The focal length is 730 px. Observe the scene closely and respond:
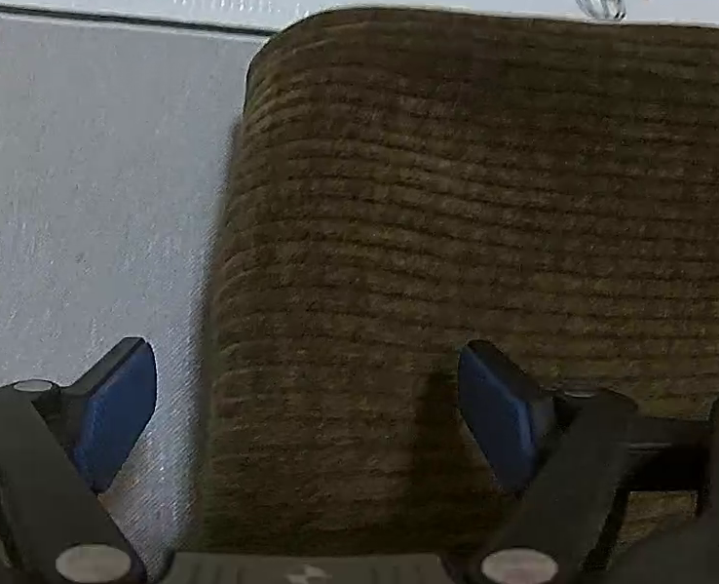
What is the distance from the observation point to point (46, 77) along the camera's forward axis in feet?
0.917

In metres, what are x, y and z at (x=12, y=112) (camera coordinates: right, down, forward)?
(-0.144, -0.071, 0.271)

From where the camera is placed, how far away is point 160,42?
11.74 inches

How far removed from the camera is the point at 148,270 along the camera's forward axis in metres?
0.270

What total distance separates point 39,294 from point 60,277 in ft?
0.036

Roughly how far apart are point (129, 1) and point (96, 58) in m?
0.035

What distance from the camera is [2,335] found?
0.811 ft

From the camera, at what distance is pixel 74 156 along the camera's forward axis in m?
0.274

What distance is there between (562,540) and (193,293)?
0.220m

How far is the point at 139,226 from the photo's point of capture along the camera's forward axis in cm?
27.4

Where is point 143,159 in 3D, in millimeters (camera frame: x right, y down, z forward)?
(-87, -52, 282)

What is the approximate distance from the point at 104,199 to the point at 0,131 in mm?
55

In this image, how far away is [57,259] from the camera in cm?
26.1

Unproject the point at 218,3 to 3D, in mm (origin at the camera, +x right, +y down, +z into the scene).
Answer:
(-65, -132, 312)

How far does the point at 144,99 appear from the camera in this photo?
28.9 centimetres

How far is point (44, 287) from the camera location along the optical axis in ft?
0.842
